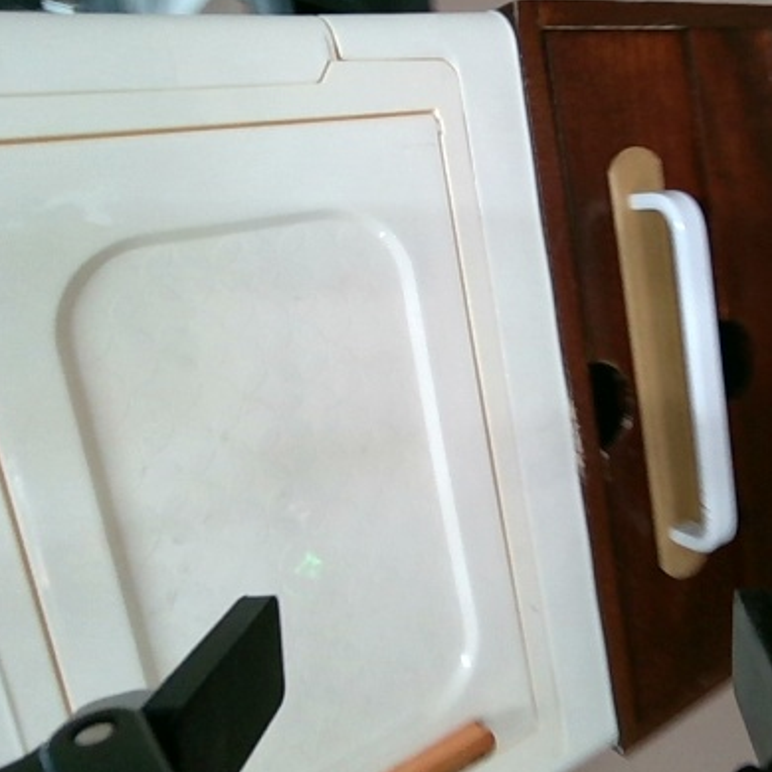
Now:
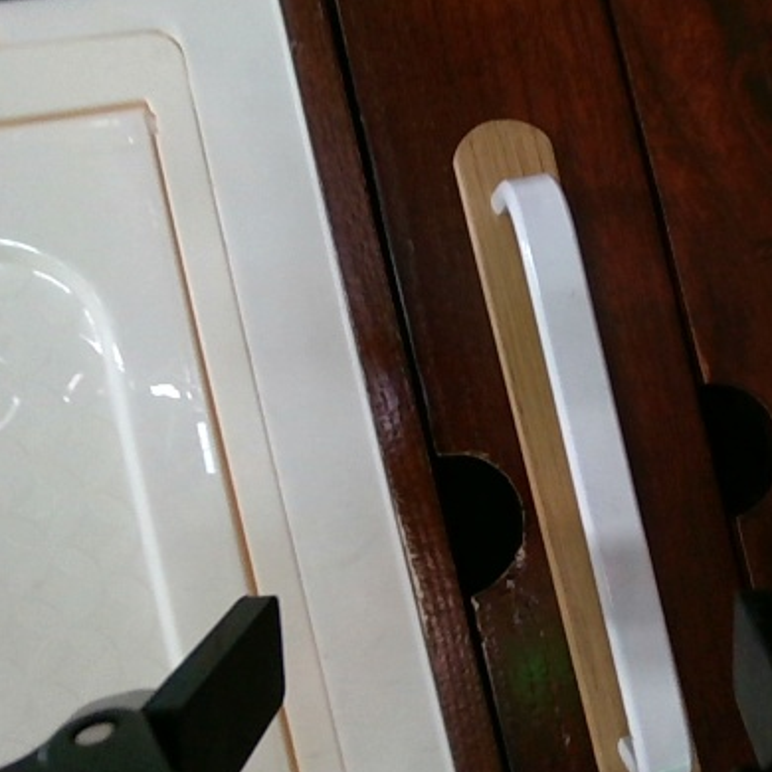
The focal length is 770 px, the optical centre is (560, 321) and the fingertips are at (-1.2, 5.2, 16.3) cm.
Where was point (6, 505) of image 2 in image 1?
[345, 396]
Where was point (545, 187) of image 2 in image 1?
[684, 196]
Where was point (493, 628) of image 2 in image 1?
[613, 469]
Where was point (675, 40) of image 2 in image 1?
[722, 102]
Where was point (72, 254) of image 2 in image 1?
[389, 220]
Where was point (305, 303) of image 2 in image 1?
[525, 262]
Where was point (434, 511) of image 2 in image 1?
[589, 397]
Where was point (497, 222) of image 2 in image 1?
[632, 214]
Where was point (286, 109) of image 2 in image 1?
[518, 126]
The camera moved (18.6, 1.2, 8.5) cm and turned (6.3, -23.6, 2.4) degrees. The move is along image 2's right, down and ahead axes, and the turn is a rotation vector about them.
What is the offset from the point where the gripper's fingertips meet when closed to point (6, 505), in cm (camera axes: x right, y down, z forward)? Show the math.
In image 1: (345, 396)
Lens distortion: small
Without the rotation = (345, 396) rotated by (-6.3, 23.6, -2.4) degrees = (673, 483)
Disparity in x = 673 - 6 = 667 px
Pixels from centre = 673 - 560 = 113 px
Depth = (focal length * move right - pixels from centre * move ahead) / disparity = (770 * 18.6 - 113 * 8.5) / 667 = (14322 - 960.5) / 667 = 13361.5 / 667 = 20.0 cm
Right of the camera = (x - centre x) * depth / focal length = (6 - 560) * 20.0 / 770 = -14.4 cm
Down from the camera = (y - centre y) * depth / focal length = (505 - 321) * 20.0 / 770 = 4.8 cm
Offset = (right, down, depth) - fingertips = (-14.4, 4.8, 20.0) - (-1.2, 5.2, 16.3) = (-13.2, -0.4, 3.7) cm
Between the fingers? no
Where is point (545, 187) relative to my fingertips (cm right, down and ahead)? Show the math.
In image 1: (684, 196)
Lens distortion: small
Without the rotation = (684, 196) rotated by (-6.3, 23.6, -2.4) degrees = (1046, 256)
Disparity in x = 1046 - 545 = 501 px
Pixels from centre = 1046 - 560 = 486 px
Depth = (focal length * move right - pixels from centre * move ahead) / disparity = (770 * 18.6 - 486 * 8.5) / 501 = (14322 - 4131) / 501 = 10191 / 501 = 20.3 cm
Right of the camera = (x - centre x) * depth / focal length = (545 - 560) * 20.3 / 770 = -0.4 cm
Down from the camera = (y - centre y) * depth / focal length = (187 - 321) * 20.3 / 770 = -3.5 cm
Offset = (right, down, depth) - fingertips = (-0.4, -3.5, 20.3) - (-1.2, 5.2, 16.3) = (0.8, -8.7, 4.0) cm
Between the fingers? no
